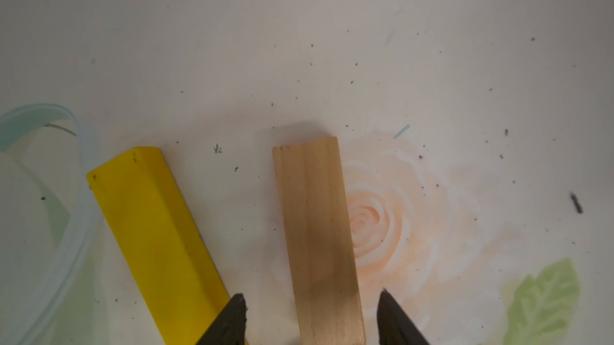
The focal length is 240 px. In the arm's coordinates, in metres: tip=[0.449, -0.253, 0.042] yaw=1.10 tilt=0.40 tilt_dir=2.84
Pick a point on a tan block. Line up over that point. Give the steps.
Tan block: at (318, 241)
Going straight down, the gripper lands at: (316, 289)
Gap right in the picture ~ 0.001 m
Gap up in the picture ~ 0.021 m
Picture right, in the arm's axes = (cos(yaw), sin(yaw)) = (cos(1.10), sin(1.10)) = (0.454, 0.891)
Picture up, in the arm's axes = (-sin(yaw), cos(yaw)) = (-0.891, 0.454)
Move = gap right * picture right + gap up * picture up = 0.001 * (0.454, 0.891) + 0.021 * (-0.891, 0.454) = (-0.018, 0.010) m
Target = tip + move = (0.449, -0.253) + (-0.018, 0.010) = (0.431, -0.243) m
Distance to move = sqrt((-0.018)**2 + 0.010**2) = 0.021 m
Lined up before the move (within 0.02 m)? 0.021 >= 0.02, so no
